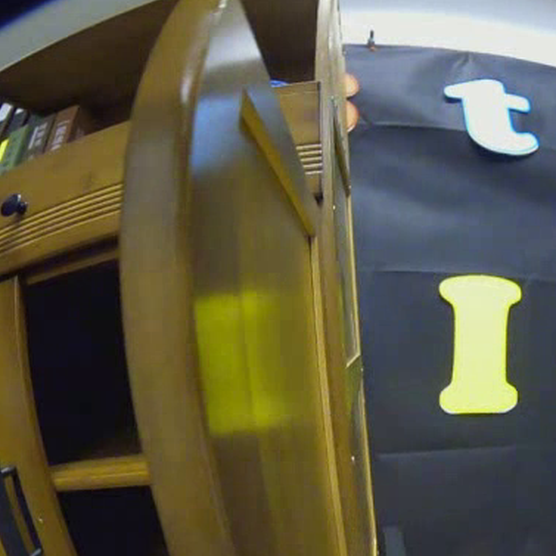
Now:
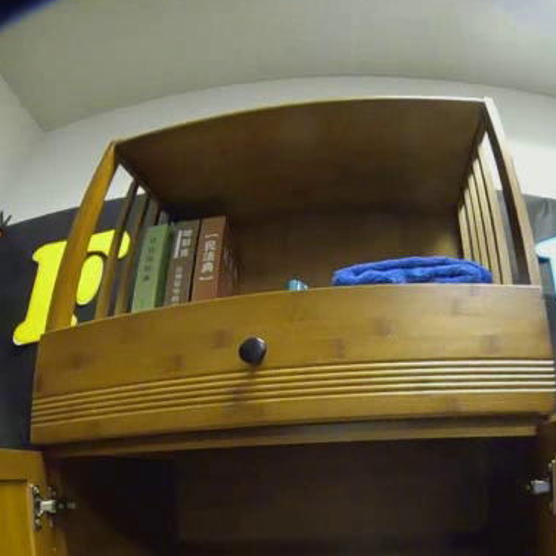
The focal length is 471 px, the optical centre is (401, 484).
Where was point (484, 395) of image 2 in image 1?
hidden
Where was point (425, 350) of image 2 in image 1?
hidden
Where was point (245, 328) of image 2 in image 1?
[17, 188]
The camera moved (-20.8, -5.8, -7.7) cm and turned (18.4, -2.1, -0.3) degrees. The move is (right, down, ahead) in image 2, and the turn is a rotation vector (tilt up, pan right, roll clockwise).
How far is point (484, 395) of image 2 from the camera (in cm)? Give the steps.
Match in image 1: hidden, so can't triangulate
Estimated depth ~ 43.8 cm
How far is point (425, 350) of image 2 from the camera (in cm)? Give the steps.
Match in image 1: hidden, so can't triangulate
Estimated depth ~ 43.5 cm
